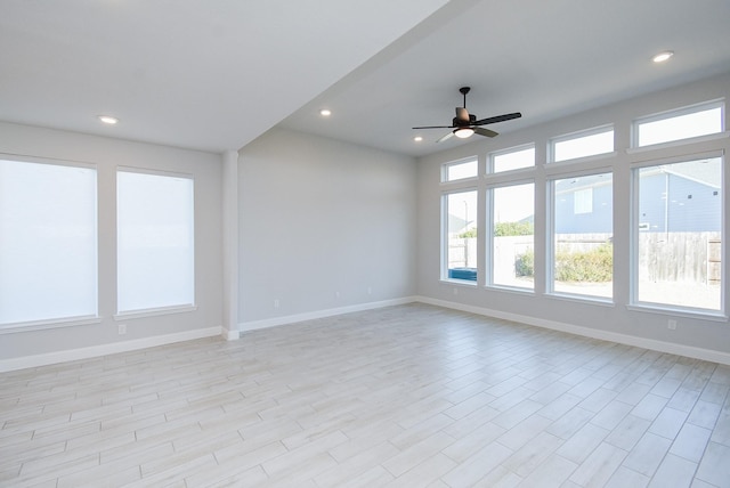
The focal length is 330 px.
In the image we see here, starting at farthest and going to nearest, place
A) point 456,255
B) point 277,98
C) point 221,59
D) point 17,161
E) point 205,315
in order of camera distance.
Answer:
point 456,255 > point 205,315 > point 17,161 > point 277,98 > point 221,59

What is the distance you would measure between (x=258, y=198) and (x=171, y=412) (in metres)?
3.36

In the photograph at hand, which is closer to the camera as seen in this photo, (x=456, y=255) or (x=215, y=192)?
(x=215, y=192)

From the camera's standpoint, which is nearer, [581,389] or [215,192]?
[581,389]

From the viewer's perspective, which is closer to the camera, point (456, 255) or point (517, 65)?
point (517, 65)

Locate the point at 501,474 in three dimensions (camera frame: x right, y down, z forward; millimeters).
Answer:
(829, 1406, 2023)

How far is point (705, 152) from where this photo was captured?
3.99 meters

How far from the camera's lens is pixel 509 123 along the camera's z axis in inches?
212

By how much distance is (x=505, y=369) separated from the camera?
12.0 ft

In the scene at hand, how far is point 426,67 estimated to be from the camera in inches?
142

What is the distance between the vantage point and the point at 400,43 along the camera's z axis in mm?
2979

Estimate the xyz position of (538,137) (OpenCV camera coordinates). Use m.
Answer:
(2.89, -1.77, 5.52)

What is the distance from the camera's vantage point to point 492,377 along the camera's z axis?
3461 millimetres

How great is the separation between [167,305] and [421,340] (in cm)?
363

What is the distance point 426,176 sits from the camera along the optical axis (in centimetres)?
751

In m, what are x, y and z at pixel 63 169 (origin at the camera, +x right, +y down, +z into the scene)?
(-3.65, -0.90, 4.02)

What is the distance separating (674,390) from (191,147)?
20.5 ft

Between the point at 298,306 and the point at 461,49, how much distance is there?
4.48 metres

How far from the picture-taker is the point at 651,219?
4.50 metres

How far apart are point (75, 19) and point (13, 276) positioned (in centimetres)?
334

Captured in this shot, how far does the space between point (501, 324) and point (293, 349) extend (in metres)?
3.47

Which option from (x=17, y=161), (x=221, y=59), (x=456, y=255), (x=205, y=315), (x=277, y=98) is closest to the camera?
(x=221, y=59)

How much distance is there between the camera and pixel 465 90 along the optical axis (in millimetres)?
4102
